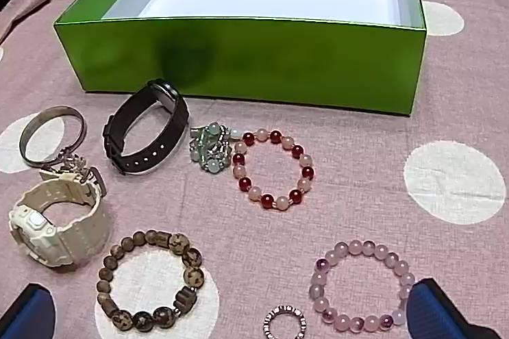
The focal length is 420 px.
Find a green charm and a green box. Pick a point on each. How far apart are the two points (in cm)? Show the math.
Green charm: pixel (210, 145), depth ≈ 28.7 cm
Green box: pixel (239, 63), depth ≈ 29.1 cm
Offset across the image ≈ 6.1 cm
Depth offset = 29.1 − 28.7 = 0.4 cm
Distance = √(offset across the image² + depth offset²) = √(6.1² + 0.4²) = 6.1 cm
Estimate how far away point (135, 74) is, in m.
0.326
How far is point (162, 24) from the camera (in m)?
0.280
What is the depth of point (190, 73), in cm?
31.1
